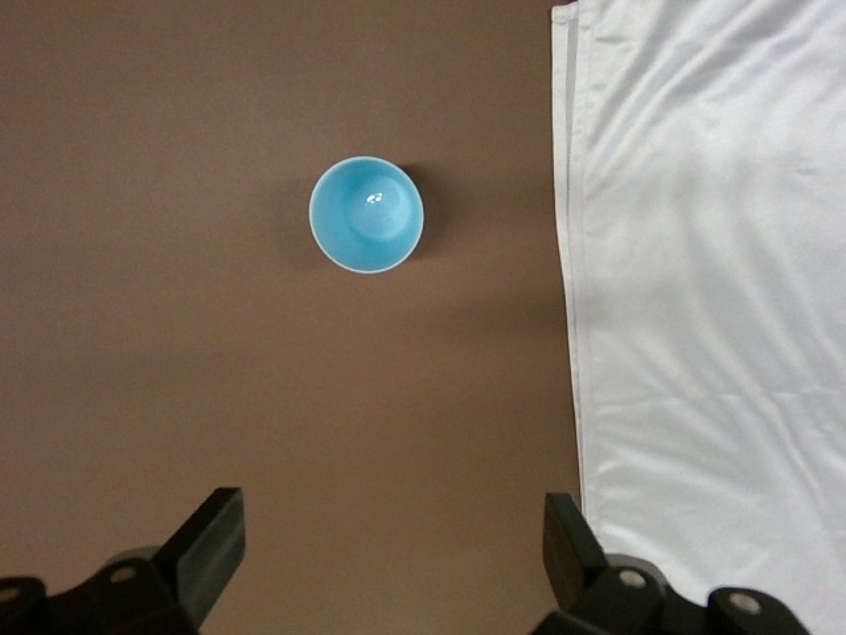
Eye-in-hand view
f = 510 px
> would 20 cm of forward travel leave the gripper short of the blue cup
Yes
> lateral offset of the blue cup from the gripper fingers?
Left 4.1 cm
